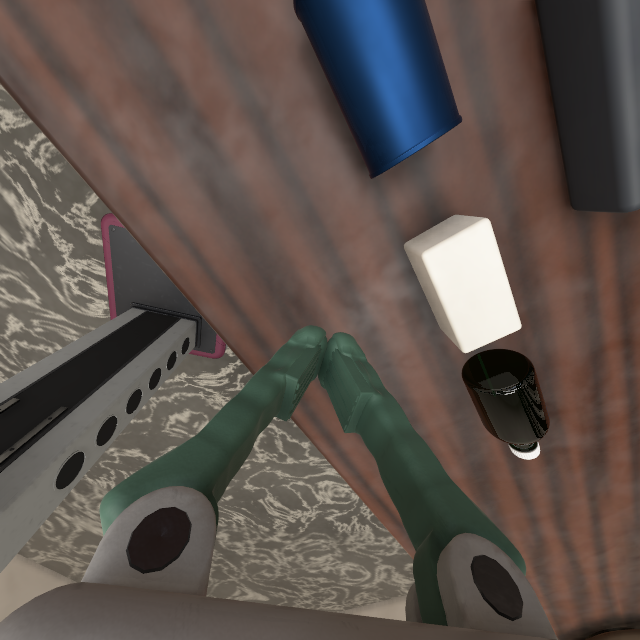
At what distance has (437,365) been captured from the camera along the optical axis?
0.931 feet

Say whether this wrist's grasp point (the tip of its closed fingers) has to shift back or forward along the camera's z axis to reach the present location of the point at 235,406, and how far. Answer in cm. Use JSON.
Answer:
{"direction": "back", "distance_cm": 5.8}

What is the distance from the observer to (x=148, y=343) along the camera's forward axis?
68.3 cm

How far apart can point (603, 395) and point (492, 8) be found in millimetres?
388

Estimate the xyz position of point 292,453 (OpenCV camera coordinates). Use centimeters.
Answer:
(-15.8, 76.6, 147.8)

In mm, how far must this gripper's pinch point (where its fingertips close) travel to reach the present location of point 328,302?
123

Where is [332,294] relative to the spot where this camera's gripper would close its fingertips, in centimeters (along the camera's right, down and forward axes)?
(1.1, -4.1, 11.4)

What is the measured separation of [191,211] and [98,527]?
103.73 inches

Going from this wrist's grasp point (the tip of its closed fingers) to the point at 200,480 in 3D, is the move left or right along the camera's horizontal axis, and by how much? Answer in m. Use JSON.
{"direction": "left", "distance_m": 0.027}

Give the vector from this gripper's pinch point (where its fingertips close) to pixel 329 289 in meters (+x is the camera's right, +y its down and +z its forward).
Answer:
(0.008, -0.046, 0.112)

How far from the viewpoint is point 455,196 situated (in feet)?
0.698

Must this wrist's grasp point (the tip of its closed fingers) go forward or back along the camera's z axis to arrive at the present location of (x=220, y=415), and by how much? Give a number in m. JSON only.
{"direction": "back", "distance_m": 0.063}

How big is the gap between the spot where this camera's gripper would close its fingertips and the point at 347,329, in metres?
0.133

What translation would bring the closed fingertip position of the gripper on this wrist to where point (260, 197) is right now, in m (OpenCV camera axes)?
(-0.051, -0.118, 0.079)

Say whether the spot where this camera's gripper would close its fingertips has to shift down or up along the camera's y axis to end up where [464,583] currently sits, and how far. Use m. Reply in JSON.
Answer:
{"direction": "down", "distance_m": 0.034}

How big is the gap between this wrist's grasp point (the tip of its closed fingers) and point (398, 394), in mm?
202

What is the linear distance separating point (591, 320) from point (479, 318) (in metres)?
0.158

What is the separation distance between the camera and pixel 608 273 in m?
0.240

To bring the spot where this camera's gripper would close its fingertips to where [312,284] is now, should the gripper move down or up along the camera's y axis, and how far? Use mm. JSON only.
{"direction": "up", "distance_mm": 50}

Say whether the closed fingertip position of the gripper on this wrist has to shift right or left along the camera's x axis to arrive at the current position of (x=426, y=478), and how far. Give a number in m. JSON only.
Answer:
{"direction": "right", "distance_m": 0.028}
